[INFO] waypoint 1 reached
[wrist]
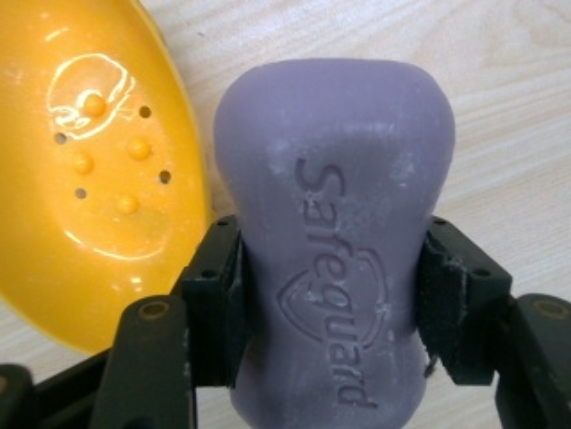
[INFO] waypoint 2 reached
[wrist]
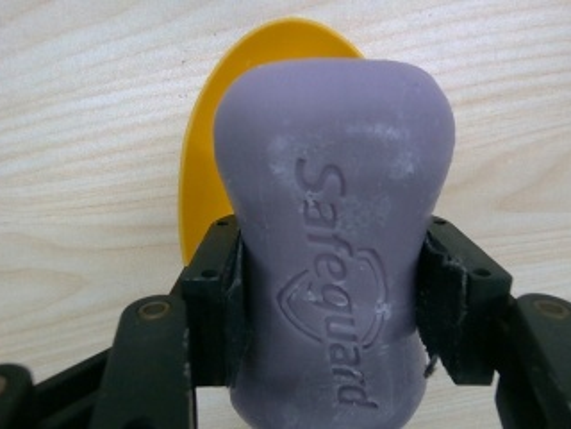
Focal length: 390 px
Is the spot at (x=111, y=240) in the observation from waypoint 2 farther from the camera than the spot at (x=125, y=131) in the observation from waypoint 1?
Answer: yes
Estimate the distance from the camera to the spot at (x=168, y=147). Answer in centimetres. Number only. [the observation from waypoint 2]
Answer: 17.6
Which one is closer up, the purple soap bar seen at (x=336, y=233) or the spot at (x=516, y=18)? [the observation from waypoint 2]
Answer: purple soap bar seen at (x=336, y=233)
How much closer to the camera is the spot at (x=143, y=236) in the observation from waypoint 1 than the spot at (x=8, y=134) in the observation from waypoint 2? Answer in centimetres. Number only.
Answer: 2.4
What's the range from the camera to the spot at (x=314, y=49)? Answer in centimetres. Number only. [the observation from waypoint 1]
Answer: 16.1
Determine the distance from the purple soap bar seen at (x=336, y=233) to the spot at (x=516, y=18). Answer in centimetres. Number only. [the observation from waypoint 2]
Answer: 16.4
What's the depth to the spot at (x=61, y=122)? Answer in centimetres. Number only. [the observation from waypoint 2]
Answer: 17.3
